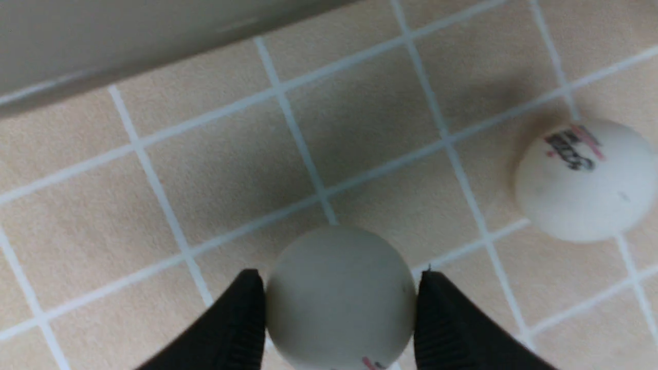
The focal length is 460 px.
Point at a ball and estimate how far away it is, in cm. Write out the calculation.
Position in the image: (586, 179)
Edges: (575, 123), (597, 240)
Apparent size = √((597 - 575)² + (240 - 123)²) = 119 px
Real size ≈ 3.6 cm
Depth = focal length × real size / apparent size = 460 × 3.6 / 119 = 13.9 cm
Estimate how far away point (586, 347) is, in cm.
17.0
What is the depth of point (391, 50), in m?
0.16
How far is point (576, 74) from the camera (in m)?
0.17
